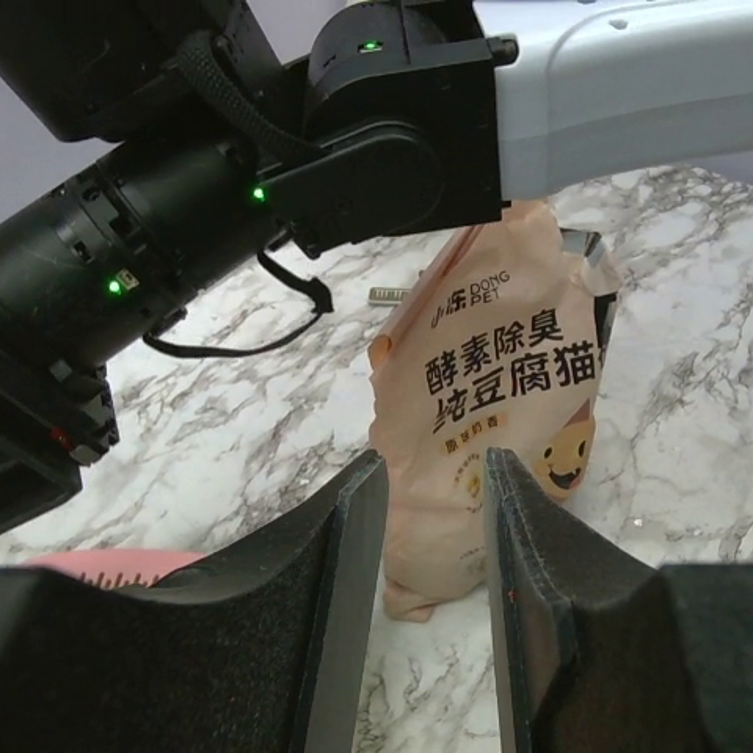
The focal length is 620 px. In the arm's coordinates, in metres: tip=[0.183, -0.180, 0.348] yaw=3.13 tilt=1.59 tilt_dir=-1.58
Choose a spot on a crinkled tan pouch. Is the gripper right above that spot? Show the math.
Crinkled tan pouch: pixel (487, 360)
Going straight down, the gripper lands at: (499, 749)
Error right in the picture ≈ 0.008 m
Error up in the picture ≈ 0.176 m
Picture right, in the arm's axes = (cos(yaw), sin(yaw)) = (cos(3.13), sin(3.13)) = (-1.000, 0.012)
Picture up, in the arm's axes = (-sin(yaw), cos(yaw)) = (-0.012, -1.000)
Move = error right × picture right + error up × picture up = 0.008 × (-1.000, 0.012) + 0.176 × (-0.012, -1.000) = (-0.010, -0.176) m
New position = tip + move = (0.183, -0.180) + (-0.010, -0.176) = (0.173, -0.356) m
Length of the move = √((-0.010)² + (-0.176)²) = 0.176 m
Lined up (within 0.02 m)? 0.176 ≥ 0.02, so no
